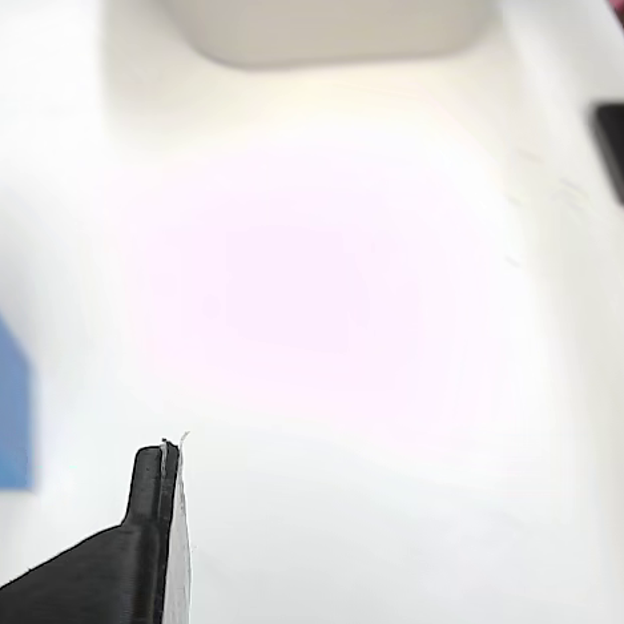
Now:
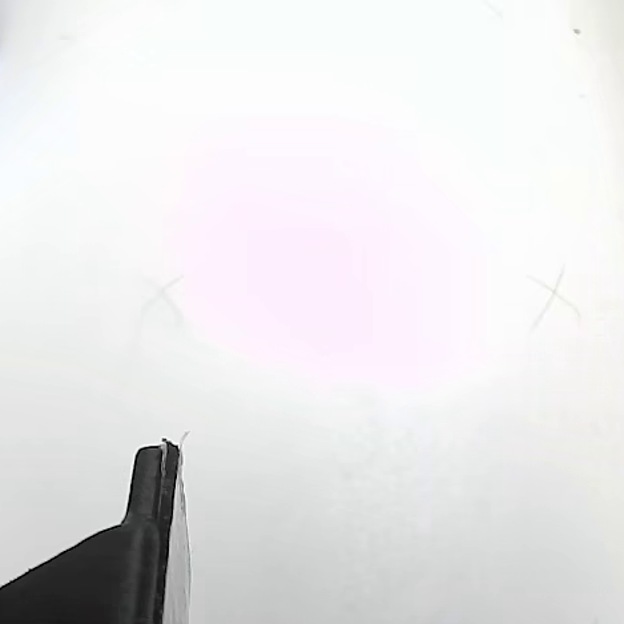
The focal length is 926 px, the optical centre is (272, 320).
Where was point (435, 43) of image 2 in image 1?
[375, 283]
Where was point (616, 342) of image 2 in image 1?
[533, 526]
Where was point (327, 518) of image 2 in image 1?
out of view
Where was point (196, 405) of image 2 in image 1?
[202, 615]
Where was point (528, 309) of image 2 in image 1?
[457, 511]
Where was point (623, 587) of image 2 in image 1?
out of view
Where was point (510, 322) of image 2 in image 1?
[442, 525]
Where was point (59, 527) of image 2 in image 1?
out of view
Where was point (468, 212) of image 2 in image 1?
[406, 437]
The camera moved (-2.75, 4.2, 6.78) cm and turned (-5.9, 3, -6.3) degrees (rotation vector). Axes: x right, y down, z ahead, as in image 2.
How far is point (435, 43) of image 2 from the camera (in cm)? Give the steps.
In image 1: (375, 283)
Lens distortion: too large to triangulate
Depth ≈ 27.3 cm
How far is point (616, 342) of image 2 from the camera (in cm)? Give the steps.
In image 1: (533, 526)
Lens distortion: too large to triangulate
Depth ≈ 23.5 cm
